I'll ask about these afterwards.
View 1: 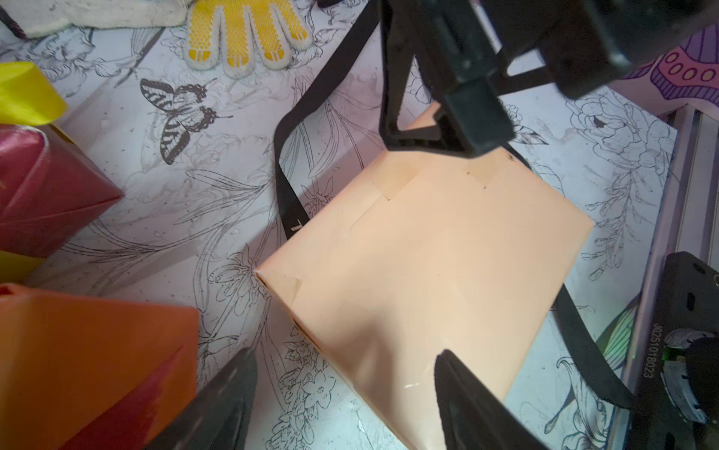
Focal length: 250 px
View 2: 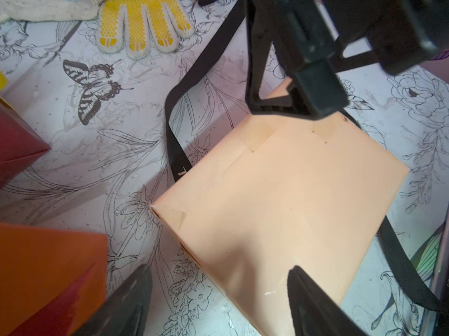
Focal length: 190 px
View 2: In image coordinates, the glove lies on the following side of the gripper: left.
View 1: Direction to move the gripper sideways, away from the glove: right.
